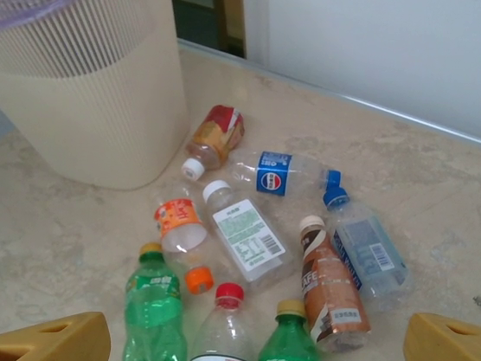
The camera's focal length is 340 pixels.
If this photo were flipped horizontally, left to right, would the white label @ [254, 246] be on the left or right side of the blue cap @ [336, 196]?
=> right
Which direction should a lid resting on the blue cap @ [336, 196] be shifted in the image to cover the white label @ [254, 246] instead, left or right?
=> left
